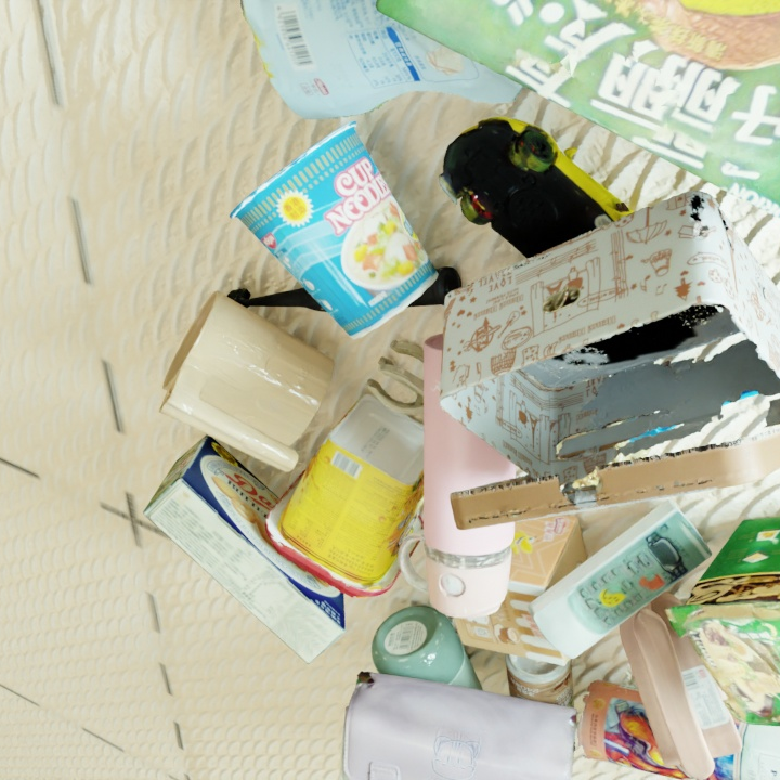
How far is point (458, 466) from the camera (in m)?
0.667
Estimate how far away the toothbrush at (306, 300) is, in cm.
72.3
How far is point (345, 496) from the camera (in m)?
0.736
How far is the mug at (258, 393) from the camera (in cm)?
74.0
